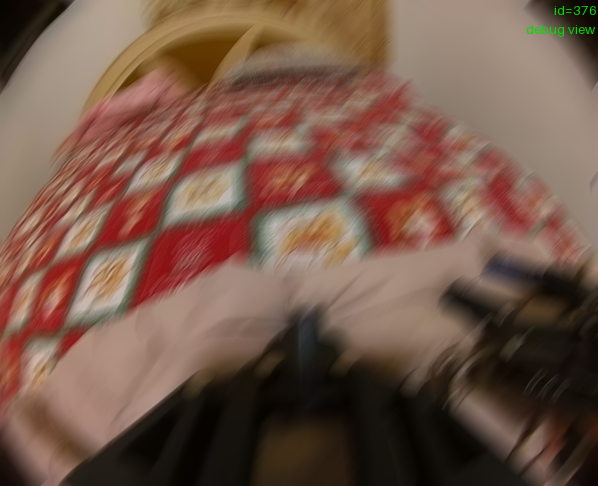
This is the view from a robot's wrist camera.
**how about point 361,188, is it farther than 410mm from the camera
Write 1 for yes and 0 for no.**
0

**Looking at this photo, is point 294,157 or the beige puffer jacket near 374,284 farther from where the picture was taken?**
Point 294,157

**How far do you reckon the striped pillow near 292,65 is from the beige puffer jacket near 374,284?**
1088mm

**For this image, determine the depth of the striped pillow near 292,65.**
760mm

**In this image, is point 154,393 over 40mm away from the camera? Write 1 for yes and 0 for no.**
1

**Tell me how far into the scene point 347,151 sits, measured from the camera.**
285mm

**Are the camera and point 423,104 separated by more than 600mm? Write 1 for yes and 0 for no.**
1

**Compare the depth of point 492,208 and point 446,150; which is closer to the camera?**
Point 492,208

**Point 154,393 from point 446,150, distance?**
495mm

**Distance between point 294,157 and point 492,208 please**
265mm

